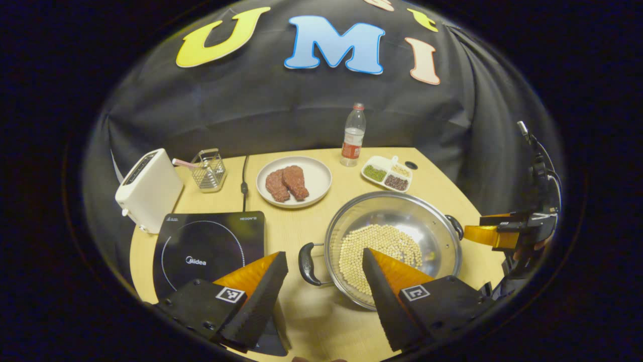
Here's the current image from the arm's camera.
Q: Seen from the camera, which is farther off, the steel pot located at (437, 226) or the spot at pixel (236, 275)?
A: steel pot located at (437, 226)
